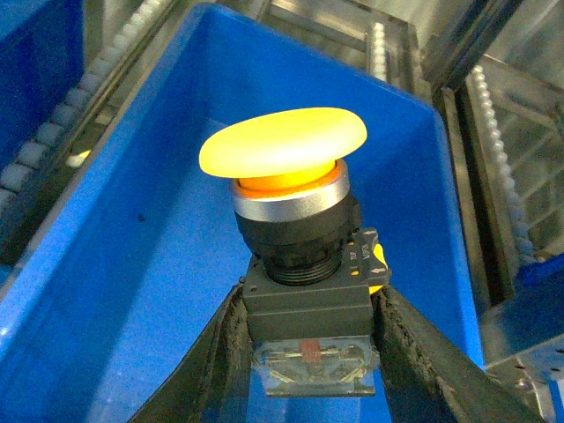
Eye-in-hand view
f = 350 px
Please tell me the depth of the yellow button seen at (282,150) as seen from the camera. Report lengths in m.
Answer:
0.072 meters
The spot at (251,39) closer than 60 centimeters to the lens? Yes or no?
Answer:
yes
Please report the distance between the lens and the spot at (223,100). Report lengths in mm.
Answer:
520 millimeters
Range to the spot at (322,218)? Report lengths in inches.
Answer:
3.1 inches
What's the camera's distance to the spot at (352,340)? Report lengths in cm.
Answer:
8.9 centimeters
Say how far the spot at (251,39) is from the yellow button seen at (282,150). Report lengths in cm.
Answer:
43.0 centimeters
